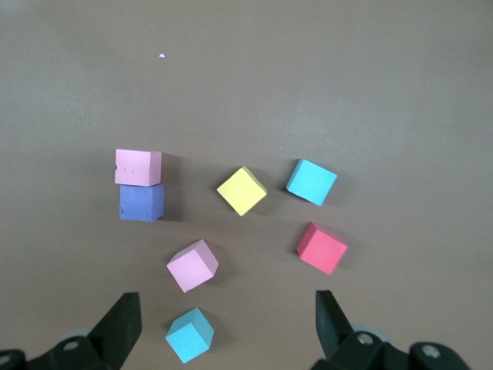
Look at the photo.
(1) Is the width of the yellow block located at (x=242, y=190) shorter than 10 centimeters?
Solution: yes
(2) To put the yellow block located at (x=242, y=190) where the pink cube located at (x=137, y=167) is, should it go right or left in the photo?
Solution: left
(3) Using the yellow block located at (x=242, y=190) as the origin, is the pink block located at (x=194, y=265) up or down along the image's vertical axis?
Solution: down
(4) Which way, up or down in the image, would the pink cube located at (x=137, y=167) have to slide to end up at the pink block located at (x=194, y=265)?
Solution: down
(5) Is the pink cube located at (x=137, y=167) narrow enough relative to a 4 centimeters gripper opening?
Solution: no
